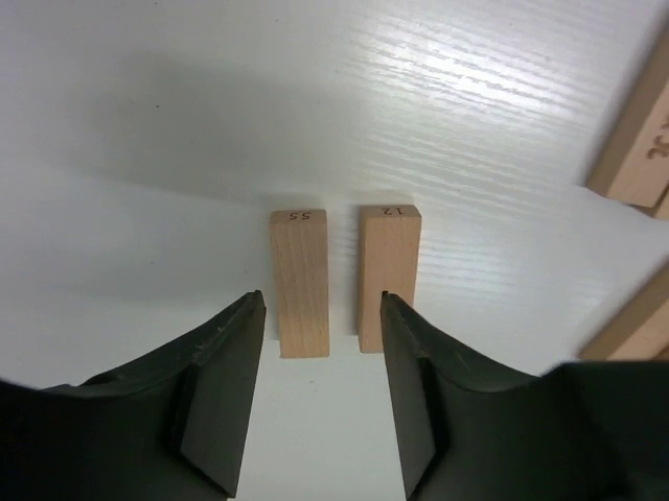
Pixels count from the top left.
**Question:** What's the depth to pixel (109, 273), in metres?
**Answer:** 0.194 m

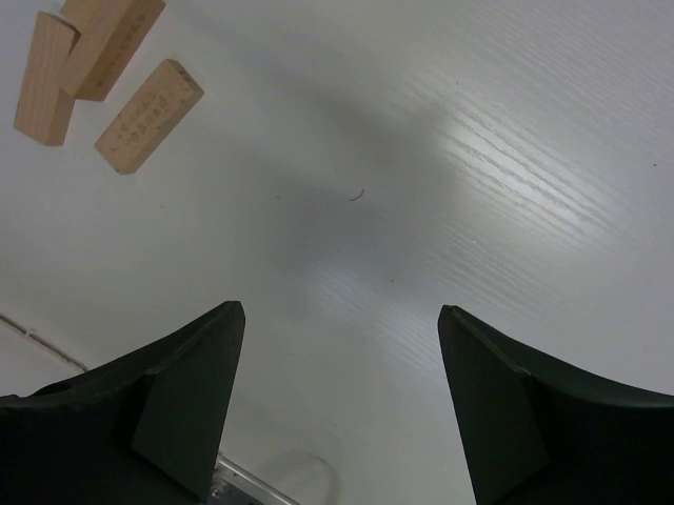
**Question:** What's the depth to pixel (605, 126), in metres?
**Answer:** 0.217 m

